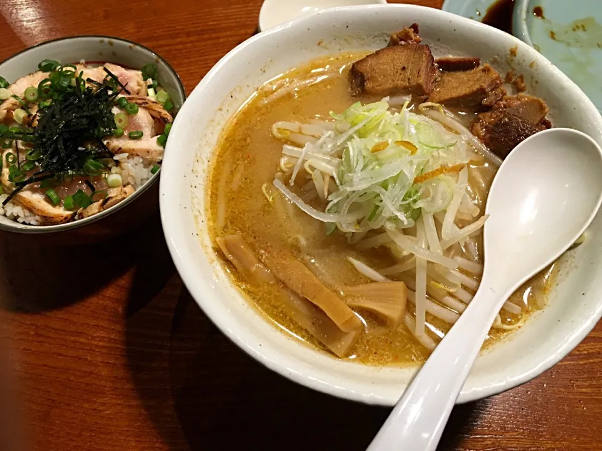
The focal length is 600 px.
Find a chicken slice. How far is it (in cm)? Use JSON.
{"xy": [137, 147], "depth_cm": 34.5}
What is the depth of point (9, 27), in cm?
43.4
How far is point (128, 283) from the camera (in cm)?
33.5
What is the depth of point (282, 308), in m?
0.282
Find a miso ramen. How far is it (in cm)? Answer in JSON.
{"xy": [369, 197], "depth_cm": 28.6}
